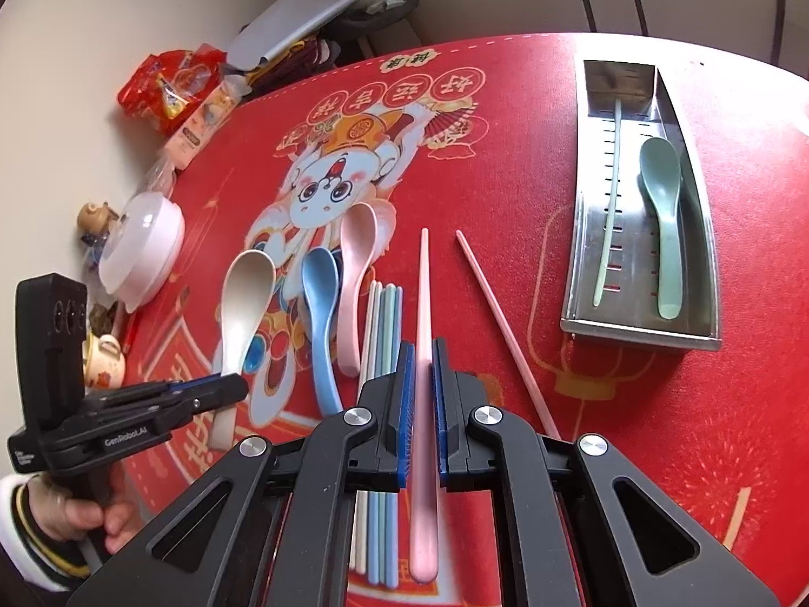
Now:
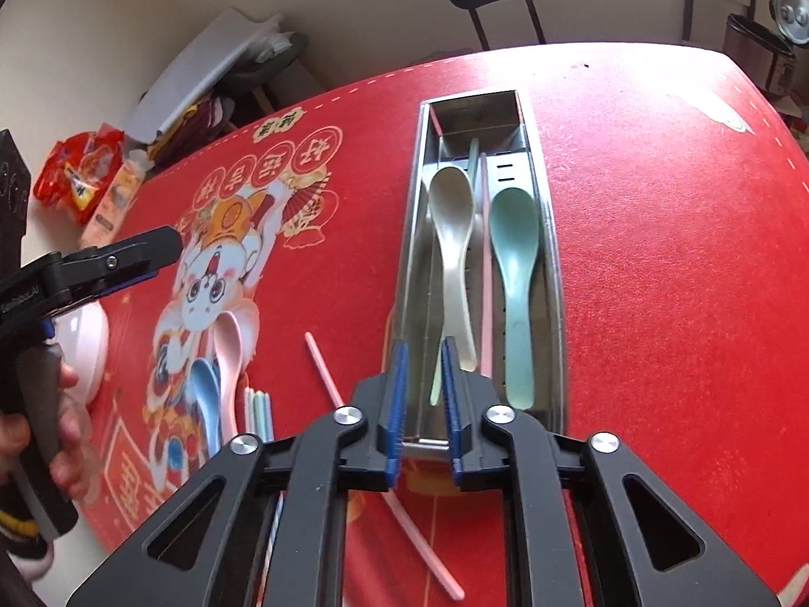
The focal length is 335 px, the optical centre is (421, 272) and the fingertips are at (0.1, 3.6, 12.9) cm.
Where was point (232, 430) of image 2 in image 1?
[352, 322]
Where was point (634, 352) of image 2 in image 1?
[748, 289]
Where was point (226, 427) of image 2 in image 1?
[345, 317]
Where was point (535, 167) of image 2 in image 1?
[681, 127]
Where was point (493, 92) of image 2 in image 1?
[637, 63]
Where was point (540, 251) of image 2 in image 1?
[682, 193]
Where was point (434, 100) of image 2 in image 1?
[586, 59]
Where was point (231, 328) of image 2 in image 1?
[366, 219]
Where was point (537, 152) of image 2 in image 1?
[682, 116]
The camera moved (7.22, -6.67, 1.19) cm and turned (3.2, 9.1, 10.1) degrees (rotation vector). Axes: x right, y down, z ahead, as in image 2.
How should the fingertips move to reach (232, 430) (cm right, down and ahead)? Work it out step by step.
Match in image 1: (352, 322)
Lens distortion: too large to triangulate
Depth by eye ~ 21.4 cm
Right of the camera ~ -15.0 cm
Down from the camera ~ 12.6 cm
Offset = (right, down, depth) - fingertips = (-15.0, 12.6, 21.4) - (0.1, 3.6, 12.9) = (-15.1, 9.0, 8.5) cm
Would the fingertips close on that exact spot? no
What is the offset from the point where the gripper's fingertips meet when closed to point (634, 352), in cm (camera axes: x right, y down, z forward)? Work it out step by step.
Match in image 1: (748, 289)
Lens distortion: too large to triangulate
Depth by eye ~ 17.2 cm
Right of the camera ~ 13.1 cm
Down from the camera ~ 4.9 cm
Offset = (right, down, depth) - fingertips = (13.1, 4.9, 17.2) - (0.1, 3.6, 12.9) = (13.0, 1.3, 4.3) cm
Would the fingertips close on that exact spot? no
